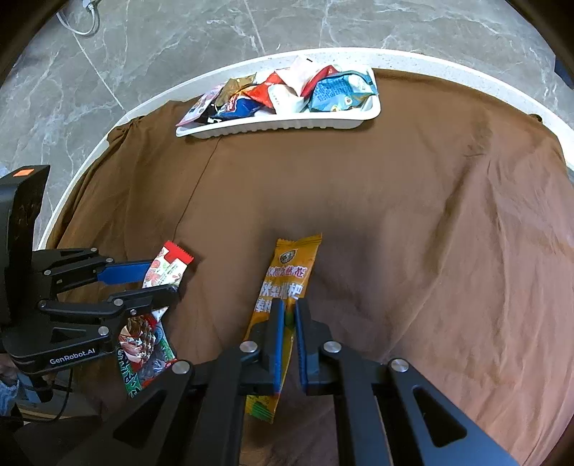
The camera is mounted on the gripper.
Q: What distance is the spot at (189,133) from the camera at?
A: 243 millimeters.
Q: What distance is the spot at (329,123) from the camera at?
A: 207 millimeters.
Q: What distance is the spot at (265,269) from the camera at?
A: 161 millimeters.
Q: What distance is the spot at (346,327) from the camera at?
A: 129 millimeters.
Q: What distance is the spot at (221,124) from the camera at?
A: 228 millimeters.
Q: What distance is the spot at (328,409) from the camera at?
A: 105 millimeters.
